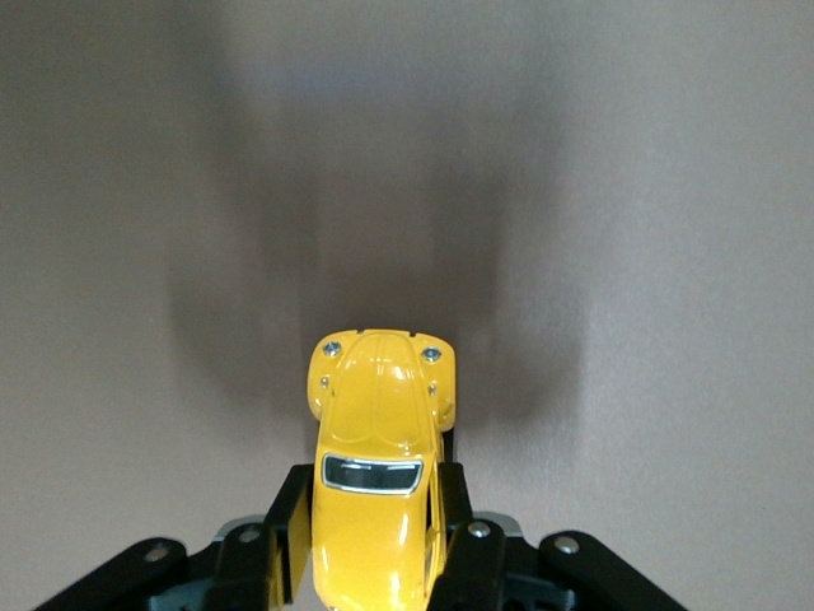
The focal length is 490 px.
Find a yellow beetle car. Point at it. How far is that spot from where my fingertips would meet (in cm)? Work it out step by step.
Where the fingertips would meet: pixel (377, 486), depth ≈ 16.4 cm
Yellow beetle car: pixel (379, 382), depth ≈ 13.8 cm
Forward = object depth − fingertip depth = 13.8 − 16.4 = -2.6 cm
Right of the fingertips ≈ 0.2 cm
Down from the fingertips ≈ -3.9 cm
Total distance = √(forward² + right² + down²) = √((-2.6)² + 0.2² + (-3.9)²) = 4.7 cm
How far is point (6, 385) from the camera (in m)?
0.191
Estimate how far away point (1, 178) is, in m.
0.176
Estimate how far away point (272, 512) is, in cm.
12.9
